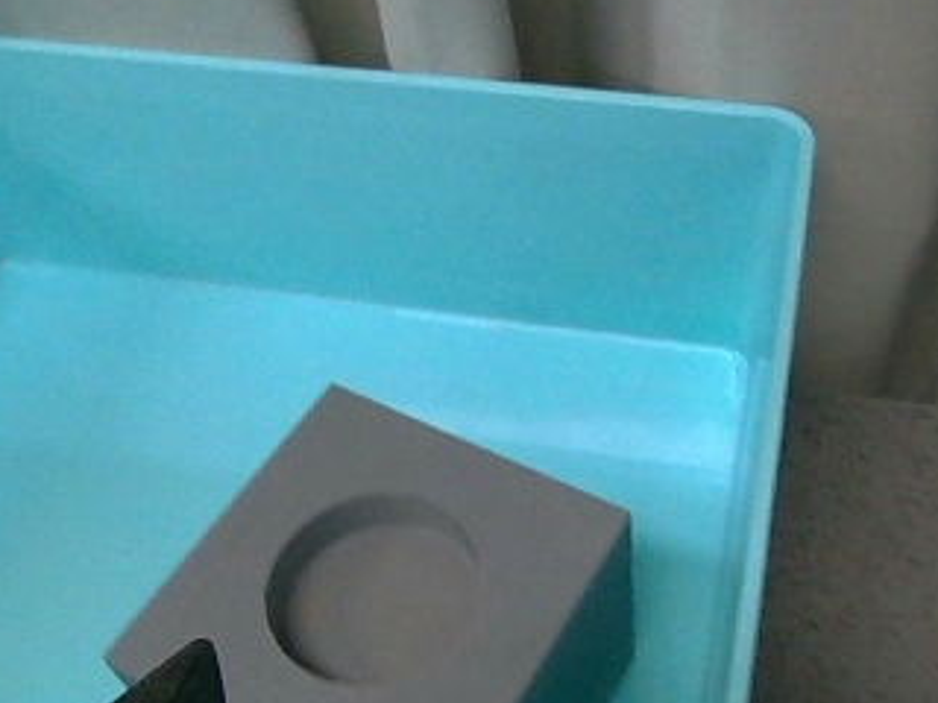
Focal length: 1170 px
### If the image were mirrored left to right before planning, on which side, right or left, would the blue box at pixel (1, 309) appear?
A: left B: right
B: right

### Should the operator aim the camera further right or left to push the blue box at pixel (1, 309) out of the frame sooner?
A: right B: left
A: right

